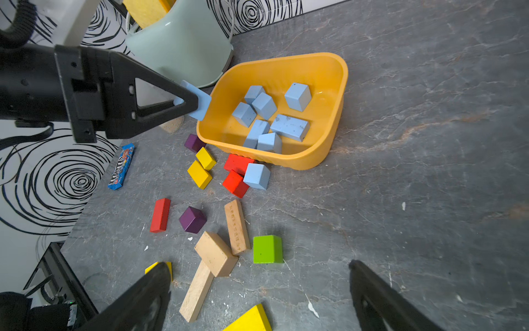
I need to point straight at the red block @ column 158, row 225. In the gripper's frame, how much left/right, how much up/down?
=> To line the gripper up with the red block @ column 158, row 225 in its own frame, it should move 19.7 cm to the left and 17.3 cm down.
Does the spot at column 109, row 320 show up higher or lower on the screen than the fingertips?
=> In the photo, the spot at column 109, row 320 appears lower than the fingertips.
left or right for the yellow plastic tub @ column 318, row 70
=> Hmm, right.
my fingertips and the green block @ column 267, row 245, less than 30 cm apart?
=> Yes.
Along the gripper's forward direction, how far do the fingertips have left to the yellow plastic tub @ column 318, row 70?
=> The yellow plastic tub @ column 318, row 70 is 25.3 cm ahead.
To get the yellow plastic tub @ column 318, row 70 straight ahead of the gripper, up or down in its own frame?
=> In the gripper's own frame, pointing straight at the yellow plastic tub @ column 318, row 70 requires the gripper to move up.
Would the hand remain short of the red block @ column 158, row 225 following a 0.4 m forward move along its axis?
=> No.
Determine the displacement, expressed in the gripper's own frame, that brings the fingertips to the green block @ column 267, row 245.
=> The hand-frame displacement from the fingertips to the green block @ column 267, row 245 is 1.0 cm to the right, 10.1 cm down and 10.4 cm forward.
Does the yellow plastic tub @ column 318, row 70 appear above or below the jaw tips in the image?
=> The yellow plastic tub @ column 318, row 70 appears above the jaw tips in the image.
